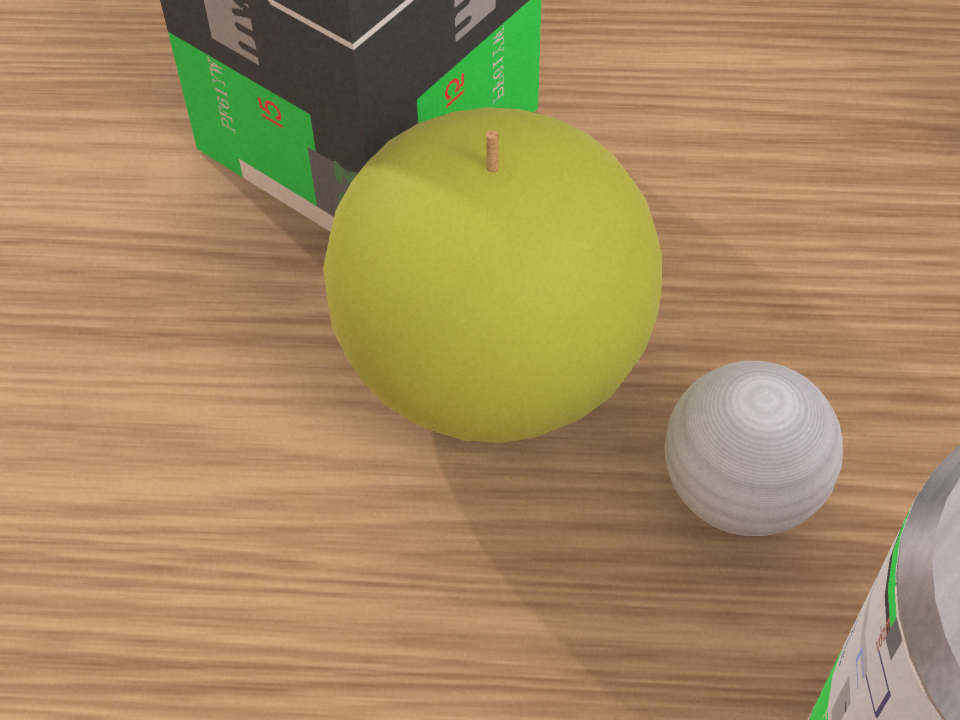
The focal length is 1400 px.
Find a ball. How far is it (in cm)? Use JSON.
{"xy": [753, 448], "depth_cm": 30.0}
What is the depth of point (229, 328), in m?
0.365
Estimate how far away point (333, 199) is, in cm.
37.0
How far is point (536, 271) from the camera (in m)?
0.291
